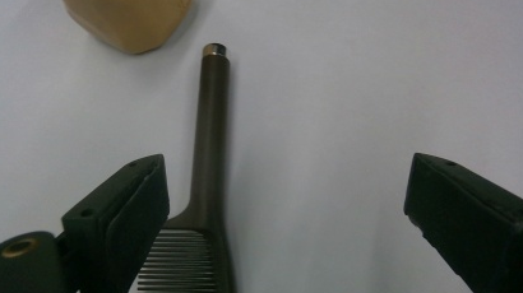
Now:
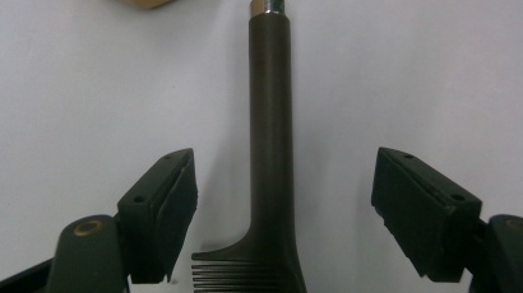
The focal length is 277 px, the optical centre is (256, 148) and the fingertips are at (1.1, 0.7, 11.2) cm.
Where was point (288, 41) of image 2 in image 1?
[228, 74]
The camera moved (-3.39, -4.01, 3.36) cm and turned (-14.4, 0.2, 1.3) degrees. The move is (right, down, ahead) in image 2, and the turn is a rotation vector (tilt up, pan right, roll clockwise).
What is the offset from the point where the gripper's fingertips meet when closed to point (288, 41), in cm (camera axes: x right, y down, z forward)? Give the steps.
Same point in image 1: (228, 74)
Lens distortion: small
Corrected for the turn = (228, 74) rotated by (14.4, -0.2, -1.3) degrees = (221, -7)
Disparity in x = 221 - 288 = -67 px
Pixels from centre = 221 - 256 = -35 px
Depth = (focal length * move right - pixels from centre * move ahead) / disparity = (277 * (-3.39) - (-35) * 3.36) / (-67) = (-939.03 - (-117.6)) / (-67) = -821.43 / (-67) = 12.3 cm
Right of the camera = (x - centre x) * depth / focal length = (288 - 256) * 12.3 / 277 = 1.4 cm
Down from the camera = (y - centre y) * depth / focal length = (41 - 148) * 12.3 / 277 = -4.8 cm
From the fingertips = (right, down, depth) - fingertips = (1.4, -4.8, 12.3) - (1.1, 0.7, 11.2) = (0.3, -5.5, 1.1) cm
Is that point where the fingertips would close? no
